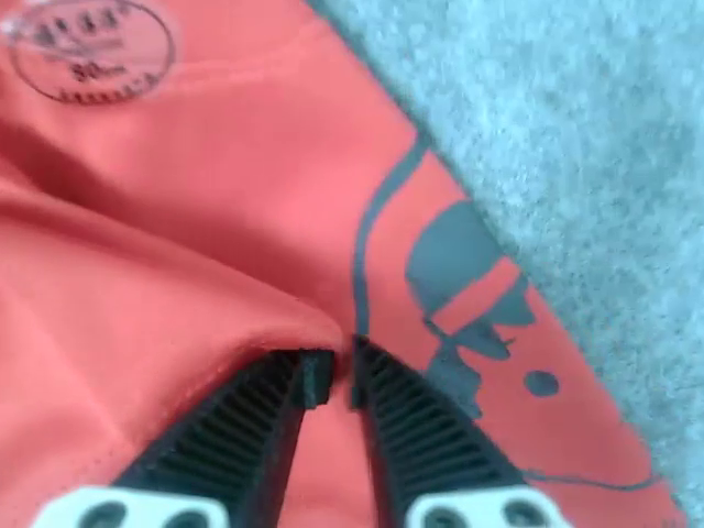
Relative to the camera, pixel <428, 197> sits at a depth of 5.2 inches.
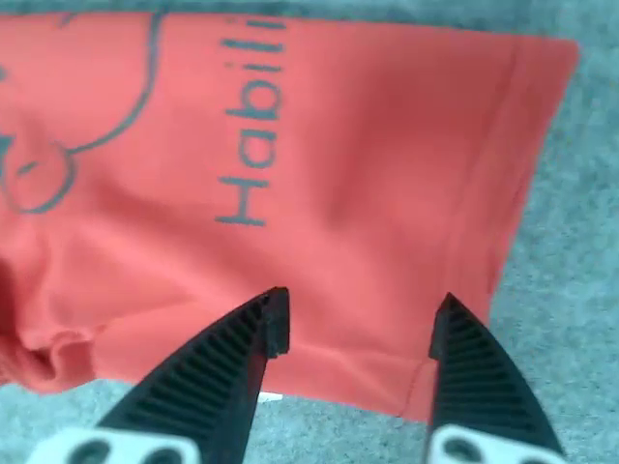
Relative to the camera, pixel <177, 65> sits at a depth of 5.4 inches.
